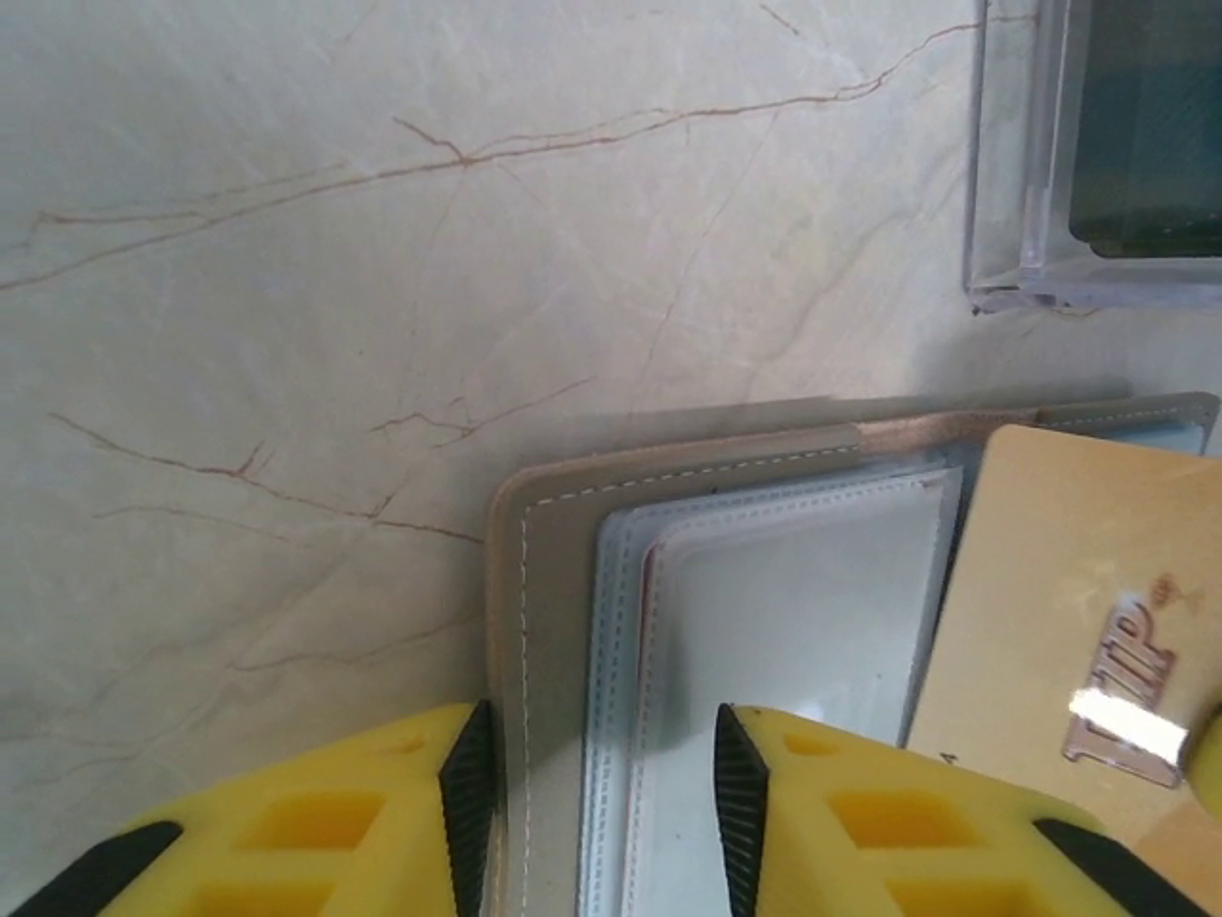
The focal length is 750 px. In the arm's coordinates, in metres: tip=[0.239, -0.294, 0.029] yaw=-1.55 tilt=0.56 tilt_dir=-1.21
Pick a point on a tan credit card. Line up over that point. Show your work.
Tan credit card: at (1070, 591)
Going straight down, the gripper lands at: (598, 736)
Offset right in the image: about 0.069 m
Offset up in the image: about 0.011 m
Image right, in the arm's axes = (cos(yaw), sin(yaw)) = (cos(-1.55), sin(-1.55)) = (0.021, -1.000)
Image up, in the arm's axes = (-sin(yaw), cos(yaw)) = (1.000, 0.021)
Move = offset right * image right + offset up * image up = 0.069 * (0.021, -1.000) + 0.011 * (1.000, 0.021) = (0.012, -0.069) m
New position = tip + move = (0.239, -0.294) + (0.012, -0.069) = (0.251, -0.363) m
Distance to move = sqrt(0.012^2 + (-0.069)^2) = 0.070 m
Already lined up (within 0.02 m)? 0.070 >= 0.02, so no
